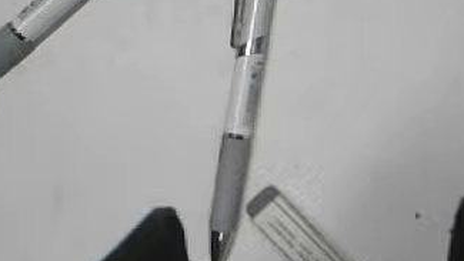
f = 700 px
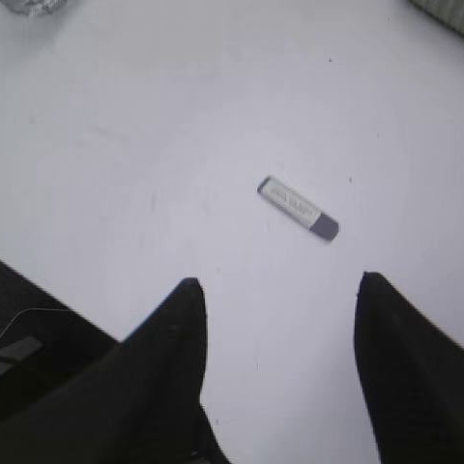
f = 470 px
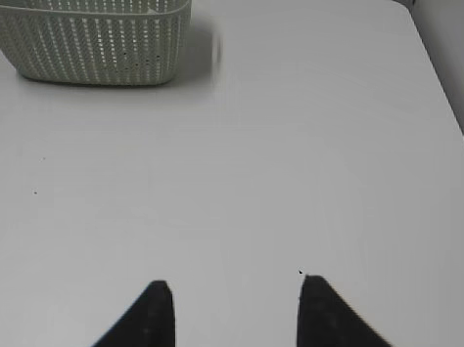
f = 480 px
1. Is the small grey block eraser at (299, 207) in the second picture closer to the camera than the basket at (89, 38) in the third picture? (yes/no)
Yes.
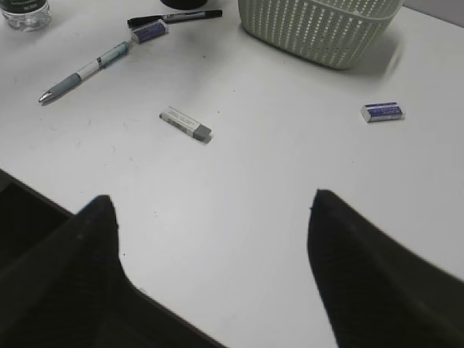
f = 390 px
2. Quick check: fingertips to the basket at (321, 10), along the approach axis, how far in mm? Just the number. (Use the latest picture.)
365
